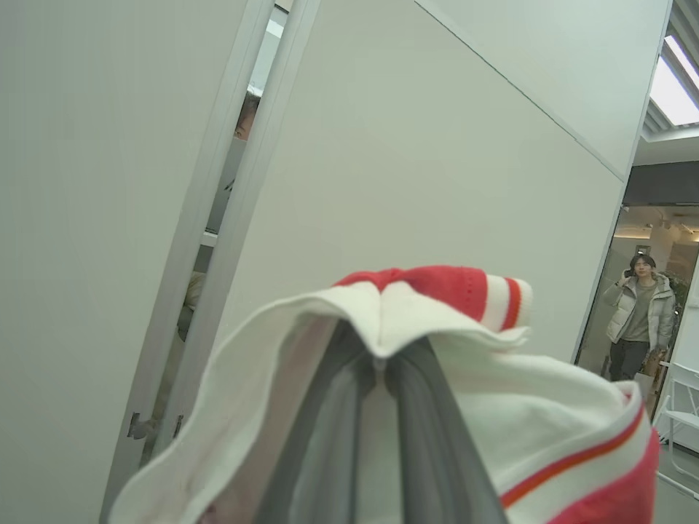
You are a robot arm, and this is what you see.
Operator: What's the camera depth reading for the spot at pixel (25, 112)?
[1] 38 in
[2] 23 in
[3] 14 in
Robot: 3
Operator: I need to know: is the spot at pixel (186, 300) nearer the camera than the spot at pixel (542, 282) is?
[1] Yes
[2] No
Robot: 1
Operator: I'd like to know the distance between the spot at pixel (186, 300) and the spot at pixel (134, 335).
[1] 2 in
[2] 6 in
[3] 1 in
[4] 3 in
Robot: 4
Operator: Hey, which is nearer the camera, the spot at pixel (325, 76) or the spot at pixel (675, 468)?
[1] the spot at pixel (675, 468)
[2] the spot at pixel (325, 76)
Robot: 2
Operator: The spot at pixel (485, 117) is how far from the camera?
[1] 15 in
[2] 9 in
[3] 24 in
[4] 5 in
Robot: 3
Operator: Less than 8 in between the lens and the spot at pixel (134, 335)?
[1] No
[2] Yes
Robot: 1
